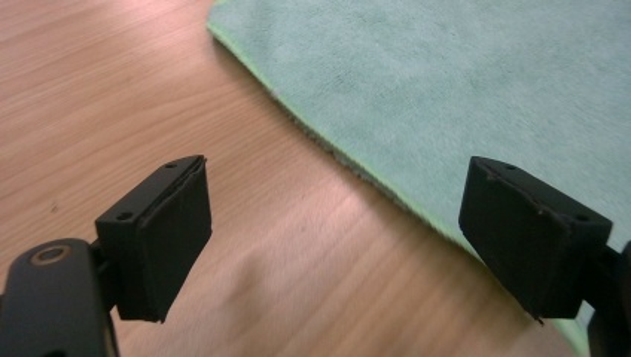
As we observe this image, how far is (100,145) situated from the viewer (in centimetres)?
16.0

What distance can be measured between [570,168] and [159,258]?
185 mm

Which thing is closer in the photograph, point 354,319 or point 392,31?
point 354,319

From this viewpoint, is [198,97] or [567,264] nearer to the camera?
[567,264]

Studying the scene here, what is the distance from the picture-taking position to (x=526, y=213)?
0.248 ft

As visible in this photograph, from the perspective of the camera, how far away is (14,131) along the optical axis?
0.163 meters

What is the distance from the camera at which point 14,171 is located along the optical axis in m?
0.152

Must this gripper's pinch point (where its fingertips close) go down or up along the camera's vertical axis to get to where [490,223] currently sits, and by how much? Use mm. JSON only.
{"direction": "down", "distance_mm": 17}

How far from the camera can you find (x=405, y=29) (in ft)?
0.676

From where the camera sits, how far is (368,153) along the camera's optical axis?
16.1cm

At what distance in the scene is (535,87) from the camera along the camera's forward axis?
0.184 meters

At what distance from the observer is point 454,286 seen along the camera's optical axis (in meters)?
0.132

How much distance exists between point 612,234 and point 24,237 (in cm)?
25.7

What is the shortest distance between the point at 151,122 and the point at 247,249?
87mm

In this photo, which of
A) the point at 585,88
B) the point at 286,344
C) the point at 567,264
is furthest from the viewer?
the point at 585,88

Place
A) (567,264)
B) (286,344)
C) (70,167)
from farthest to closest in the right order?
(70,167) → (286,344) → (567,264)

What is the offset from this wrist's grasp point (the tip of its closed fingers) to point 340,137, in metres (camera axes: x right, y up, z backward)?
(0.008, 0.016, -0.057)

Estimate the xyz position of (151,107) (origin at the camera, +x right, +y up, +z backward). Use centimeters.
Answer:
(-8.8, 3.8, -17.2)

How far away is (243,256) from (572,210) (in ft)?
0.366

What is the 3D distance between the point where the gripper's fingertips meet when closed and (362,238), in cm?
4.8

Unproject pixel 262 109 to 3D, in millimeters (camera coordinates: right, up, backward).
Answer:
(-28, 37, -173)

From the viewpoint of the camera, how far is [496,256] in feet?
0.281

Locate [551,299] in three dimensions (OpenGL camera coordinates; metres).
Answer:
(0.052, -0.027, -0.070)

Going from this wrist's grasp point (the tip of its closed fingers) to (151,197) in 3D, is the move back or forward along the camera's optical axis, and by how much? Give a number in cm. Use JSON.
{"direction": "back", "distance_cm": 3.3}

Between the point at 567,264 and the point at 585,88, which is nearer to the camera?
the point at 567,264

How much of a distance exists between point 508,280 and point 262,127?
0.415ft

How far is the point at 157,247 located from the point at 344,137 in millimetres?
112
